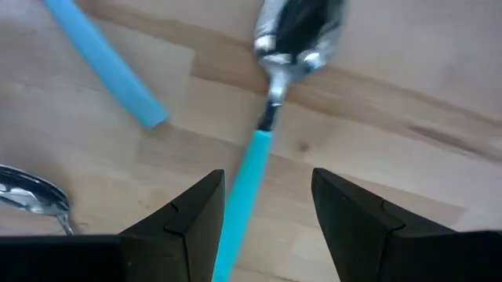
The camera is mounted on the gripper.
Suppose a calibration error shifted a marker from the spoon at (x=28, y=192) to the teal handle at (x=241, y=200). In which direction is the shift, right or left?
right
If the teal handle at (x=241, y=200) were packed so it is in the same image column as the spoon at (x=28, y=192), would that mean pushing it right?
no
